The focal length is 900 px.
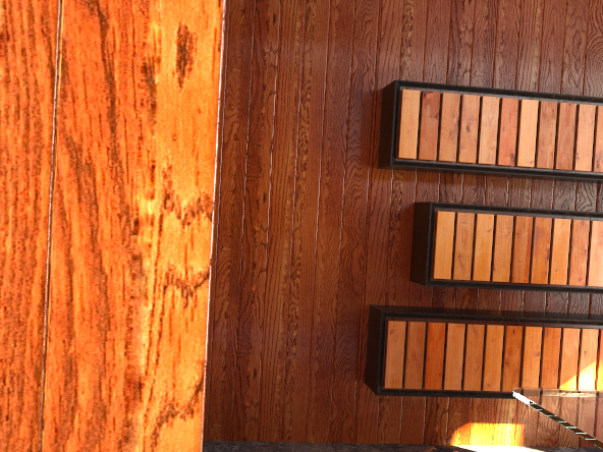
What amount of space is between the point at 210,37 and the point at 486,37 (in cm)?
377

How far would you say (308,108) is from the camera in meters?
4.36

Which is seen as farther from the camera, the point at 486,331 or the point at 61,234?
the point at 486,331

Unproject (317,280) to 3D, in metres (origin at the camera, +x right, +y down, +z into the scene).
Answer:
(0.08, 0.27, 4.38)

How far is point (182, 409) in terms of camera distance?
89cm

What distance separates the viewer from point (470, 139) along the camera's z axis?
13.5 ft

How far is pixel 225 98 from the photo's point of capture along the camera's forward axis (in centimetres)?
432

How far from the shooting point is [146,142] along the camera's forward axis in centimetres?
88

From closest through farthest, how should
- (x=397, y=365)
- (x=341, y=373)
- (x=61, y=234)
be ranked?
(x=61, y=234)
(x=397, y=365)
(x=341, y=373)

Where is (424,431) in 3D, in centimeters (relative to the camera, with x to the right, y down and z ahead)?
(61, 103, 446)

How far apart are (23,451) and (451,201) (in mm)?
3731

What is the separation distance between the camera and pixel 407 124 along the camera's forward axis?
4.09m

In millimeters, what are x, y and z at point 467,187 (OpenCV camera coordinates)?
(822, -190, 4456)

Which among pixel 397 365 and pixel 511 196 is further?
pixel 511 196

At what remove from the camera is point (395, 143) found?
13.5 feet

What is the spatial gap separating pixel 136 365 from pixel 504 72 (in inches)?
152

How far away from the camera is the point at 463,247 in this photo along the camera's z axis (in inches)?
163

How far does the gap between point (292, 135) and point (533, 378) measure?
1.62 meters

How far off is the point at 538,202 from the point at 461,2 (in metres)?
1.06

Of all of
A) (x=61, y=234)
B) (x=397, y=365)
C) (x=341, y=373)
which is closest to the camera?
(x=61, y=234)

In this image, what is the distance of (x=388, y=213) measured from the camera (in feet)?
14.5

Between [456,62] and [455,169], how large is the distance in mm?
623

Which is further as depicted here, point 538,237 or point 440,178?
point 440,178
